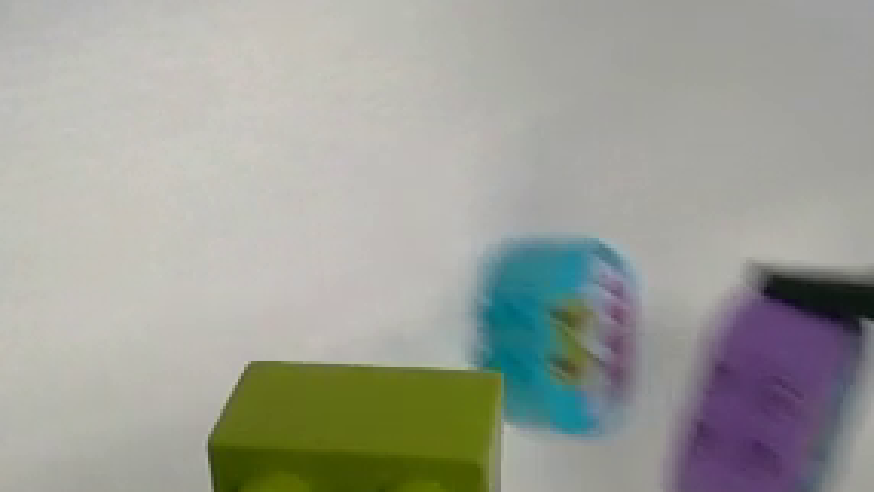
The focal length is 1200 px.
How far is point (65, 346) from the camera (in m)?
0.32
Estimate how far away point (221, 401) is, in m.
0.34
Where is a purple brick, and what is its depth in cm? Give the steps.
Position in the image: (780, 377)
Edge pixels: (702, 394), (829, 436)
Size in the image = √((829 - 702)² + (436 - 394)²) = 134 px
Real size ≈ 3.3 cm
Depth = focal length × real size / size in the image = 1200 × 3.3 / 134 = 29.6 cm
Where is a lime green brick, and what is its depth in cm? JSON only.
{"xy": [352, 469], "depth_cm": 13.0}
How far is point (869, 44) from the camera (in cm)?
48.1
